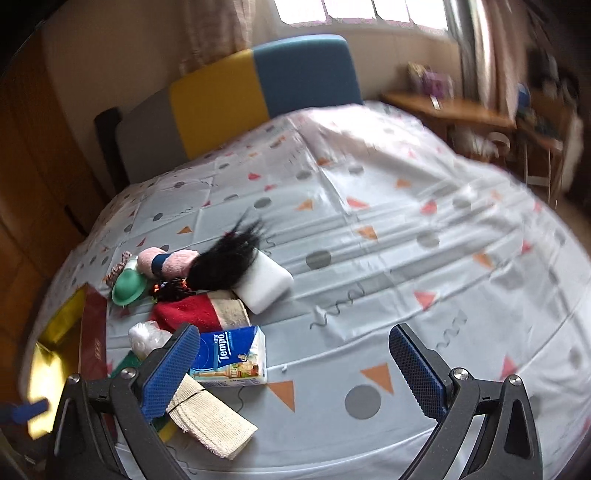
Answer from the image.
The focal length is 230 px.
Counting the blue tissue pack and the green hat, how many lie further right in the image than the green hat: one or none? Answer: One.
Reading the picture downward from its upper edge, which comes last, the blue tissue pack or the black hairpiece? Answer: The blue tissue pack.
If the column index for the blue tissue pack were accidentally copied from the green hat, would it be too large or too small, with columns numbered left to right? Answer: Too small.
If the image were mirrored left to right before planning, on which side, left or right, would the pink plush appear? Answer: Right.
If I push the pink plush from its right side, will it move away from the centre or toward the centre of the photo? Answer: Away from the centre.
